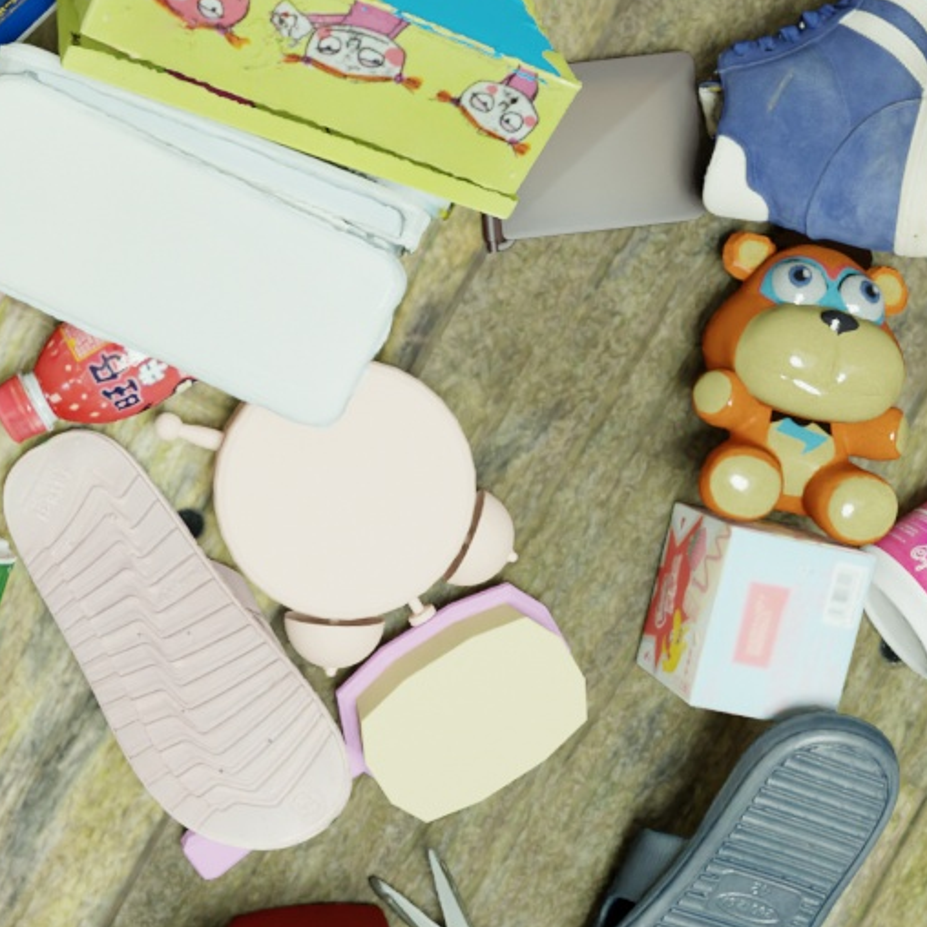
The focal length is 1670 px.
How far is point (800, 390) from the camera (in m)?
0.801
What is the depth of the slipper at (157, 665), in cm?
84.8
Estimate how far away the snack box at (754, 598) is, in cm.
86.3
